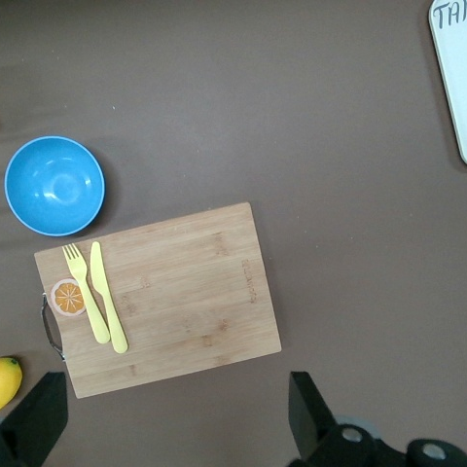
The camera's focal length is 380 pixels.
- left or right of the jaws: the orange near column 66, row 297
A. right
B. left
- B
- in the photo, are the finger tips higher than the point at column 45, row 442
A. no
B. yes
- B
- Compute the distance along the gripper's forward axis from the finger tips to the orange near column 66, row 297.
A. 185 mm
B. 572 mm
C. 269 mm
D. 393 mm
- D
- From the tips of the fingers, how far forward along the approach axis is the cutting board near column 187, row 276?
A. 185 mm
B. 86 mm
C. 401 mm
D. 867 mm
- C
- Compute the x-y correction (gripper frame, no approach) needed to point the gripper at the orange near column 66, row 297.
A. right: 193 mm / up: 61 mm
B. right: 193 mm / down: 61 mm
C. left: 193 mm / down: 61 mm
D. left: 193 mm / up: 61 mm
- C
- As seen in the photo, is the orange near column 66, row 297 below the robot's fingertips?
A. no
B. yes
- A
